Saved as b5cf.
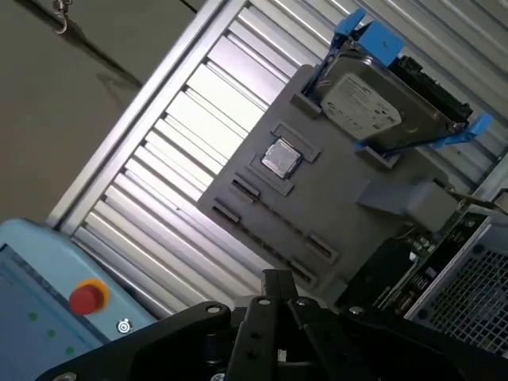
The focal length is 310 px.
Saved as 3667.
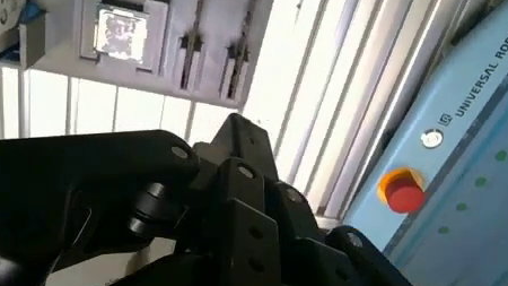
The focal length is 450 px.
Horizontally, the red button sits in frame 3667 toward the right.
